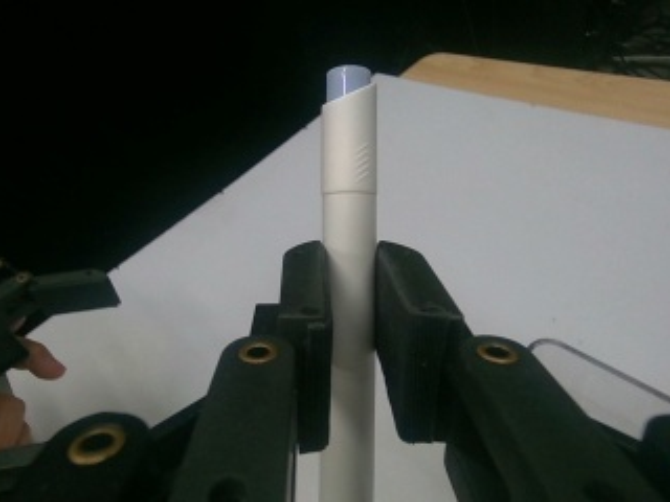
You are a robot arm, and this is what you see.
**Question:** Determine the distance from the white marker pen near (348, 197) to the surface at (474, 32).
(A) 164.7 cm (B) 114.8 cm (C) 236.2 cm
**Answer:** A

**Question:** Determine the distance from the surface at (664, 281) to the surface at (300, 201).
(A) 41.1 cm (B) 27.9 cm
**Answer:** B

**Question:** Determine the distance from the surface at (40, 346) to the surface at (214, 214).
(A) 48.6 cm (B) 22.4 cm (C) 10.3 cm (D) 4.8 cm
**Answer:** B

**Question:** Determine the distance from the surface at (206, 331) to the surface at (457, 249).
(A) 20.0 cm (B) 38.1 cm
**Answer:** A

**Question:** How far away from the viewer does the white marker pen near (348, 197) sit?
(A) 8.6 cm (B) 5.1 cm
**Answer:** A

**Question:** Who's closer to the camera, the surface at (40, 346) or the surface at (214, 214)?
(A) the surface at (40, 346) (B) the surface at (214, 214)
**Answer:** A

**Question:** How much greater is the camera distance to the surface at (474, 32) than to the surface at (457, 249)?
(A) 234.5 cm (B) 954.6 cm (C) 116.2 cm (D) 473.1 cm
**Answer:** C

